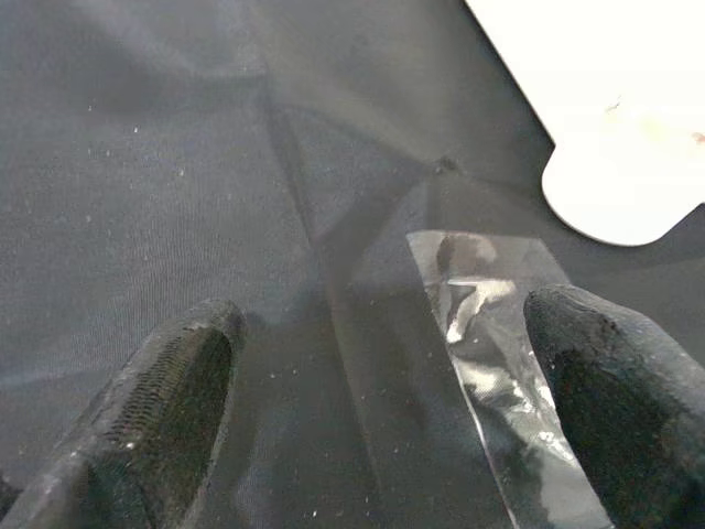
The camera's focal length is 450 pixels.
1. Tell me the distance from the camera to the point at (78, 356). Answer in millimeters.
122 millimetres
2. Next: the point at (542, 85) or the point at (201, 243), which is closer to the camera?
The point at (201, 243)
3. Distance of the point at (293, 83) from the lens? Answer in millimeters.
208 millimetres
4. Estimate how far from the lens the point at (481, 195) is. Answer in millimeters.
185 millimetres
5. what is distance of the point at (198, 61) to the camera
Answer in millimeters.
210 millimetres
